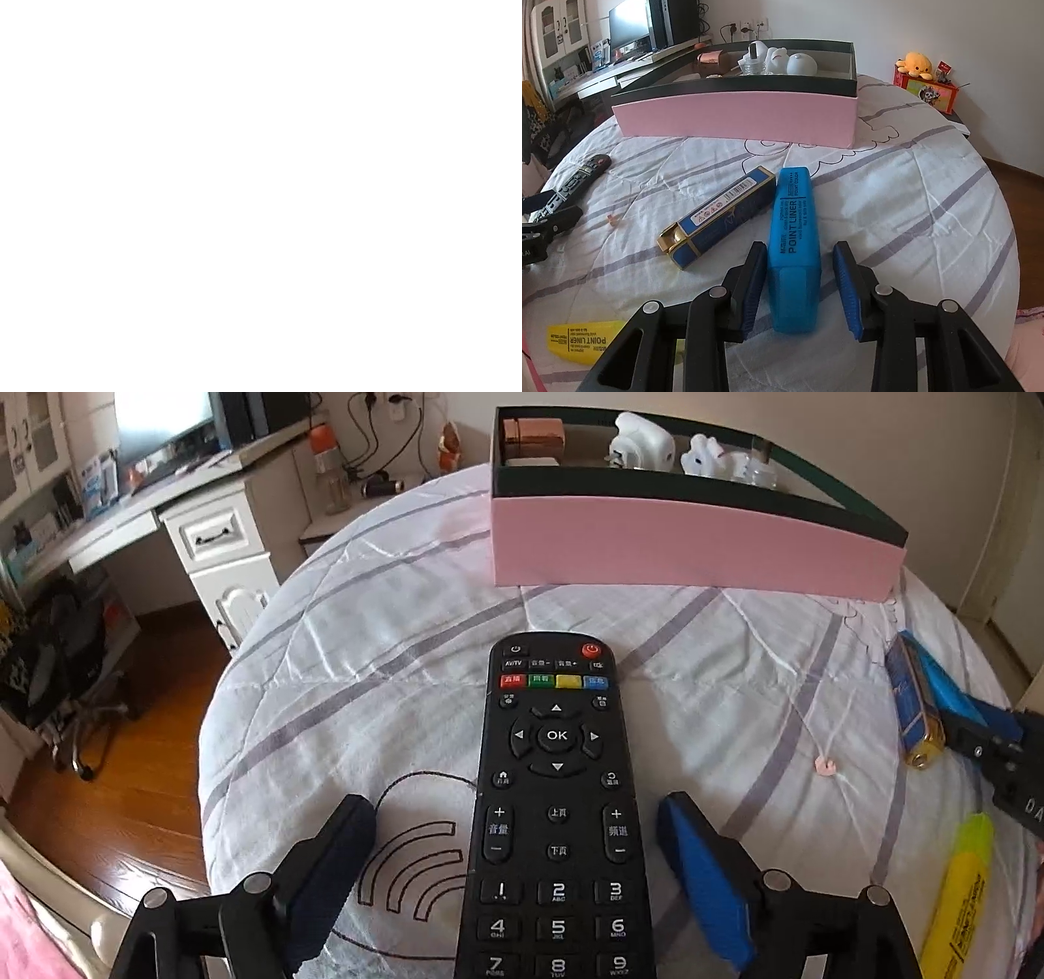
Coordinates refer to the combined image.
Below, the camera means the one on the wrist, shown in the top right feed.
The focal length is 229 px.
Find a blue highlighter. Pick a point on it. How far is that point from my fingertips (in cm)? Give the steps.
Where the fingertips would meet: pixel (799, 254), depth ≈ 12.9 cm
Blue highlighter: pixel (794, 249), depth ≈ 10.3 cm
Ahead = object depth - fingertip depth = 10.3 - 12.9 = -2.6 cm
Right of the fingertips ≈ -0.3 cm
Down from the fingertips ≈ -1.0 cm
Distance = √(ahead² + right² + down²) = √((-2.6)² + (-0.3)² + (-1.0)²) = 2.8 cm
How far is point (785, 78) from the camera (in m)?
0.155
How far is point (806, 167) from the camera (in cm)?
15.3
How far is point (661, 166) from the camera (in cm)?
17.3
